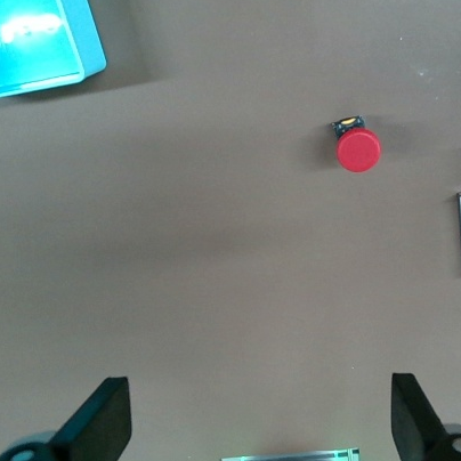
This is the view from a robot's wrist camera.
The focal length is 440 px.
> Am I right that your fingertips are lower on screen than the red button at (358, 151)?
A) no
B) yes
B
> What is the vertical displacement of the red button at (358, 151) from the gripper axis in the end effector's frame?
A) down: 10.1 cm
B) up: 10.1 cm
B
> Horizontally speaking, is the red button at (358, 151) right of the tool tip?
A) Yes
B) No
A
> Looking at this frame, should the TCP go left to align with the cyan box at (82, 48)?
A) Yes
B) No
A
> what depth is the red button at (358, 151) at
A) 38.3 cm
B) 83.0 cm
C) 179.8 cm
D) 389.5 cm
A
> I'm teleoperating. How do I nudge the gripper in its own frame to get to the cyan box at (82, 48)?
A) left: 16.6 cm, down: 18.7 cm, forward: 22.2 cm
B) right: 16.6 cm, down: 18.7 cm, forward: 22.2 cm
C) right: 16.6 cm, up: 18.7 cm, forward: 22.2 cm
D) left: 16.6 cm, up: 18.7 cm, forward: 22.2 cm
D
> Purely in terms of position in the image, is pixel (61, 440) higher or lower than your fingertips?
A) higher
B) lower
B
